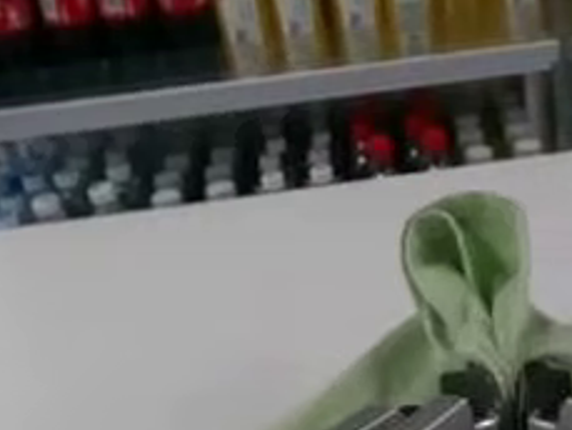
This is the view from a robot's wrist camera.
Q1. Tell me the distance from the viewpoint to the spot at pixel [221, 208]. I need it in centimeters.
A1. ~57.4 cm

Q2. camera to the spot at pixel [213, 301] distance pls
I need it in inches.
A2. ~18.6 in

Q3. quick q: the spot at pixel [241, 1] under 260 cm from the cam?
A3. yes

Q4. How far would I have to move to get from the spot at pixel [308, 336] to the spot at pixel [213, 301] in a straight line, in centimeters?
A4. ~7.1 cm

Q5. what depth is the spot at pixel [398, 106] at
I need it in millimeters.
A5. ~1244 mm

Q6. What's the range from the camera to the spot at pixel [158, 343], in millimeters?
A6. ~446 mm

